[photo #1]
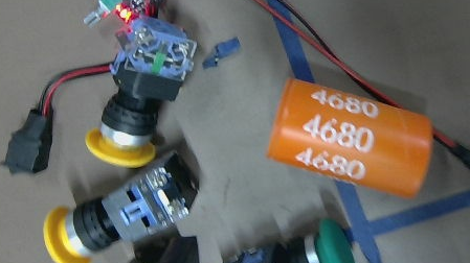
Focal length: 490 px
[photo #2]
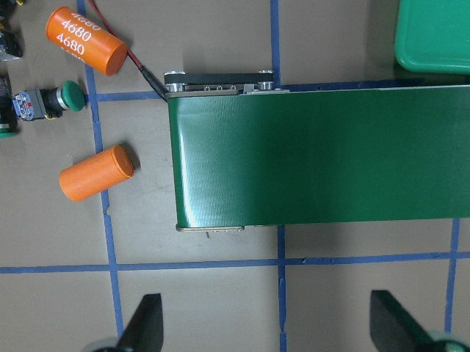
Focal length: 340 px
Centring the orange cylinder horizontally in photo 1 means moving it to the left.
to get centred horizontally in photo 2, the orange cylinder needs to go right.
